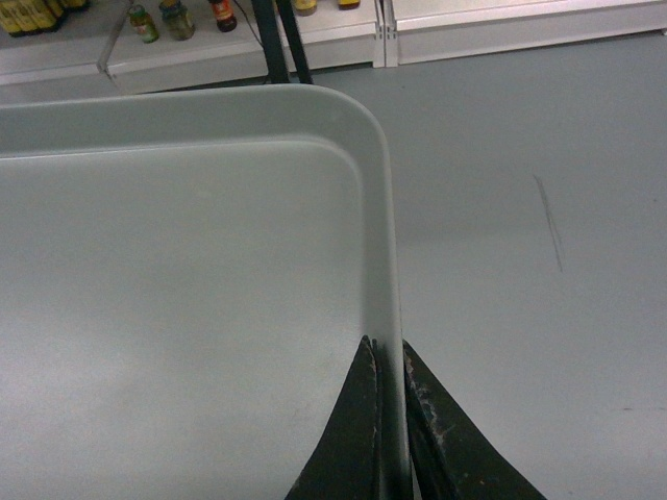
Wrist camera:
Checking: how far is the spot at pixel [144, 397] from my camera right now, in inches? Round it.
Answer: 4 in
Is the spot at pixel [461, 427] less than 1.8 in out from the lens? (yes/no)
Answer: no
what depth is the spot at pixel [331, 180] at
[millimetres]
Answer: 133 mm
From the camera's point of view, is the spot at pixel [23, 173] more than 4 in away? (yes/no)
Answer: yes
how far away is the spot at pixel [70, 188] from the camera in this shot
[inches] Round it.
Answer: 6 in
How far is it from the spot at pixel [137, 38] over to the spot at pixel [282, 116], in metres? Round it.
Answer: 1.61 m
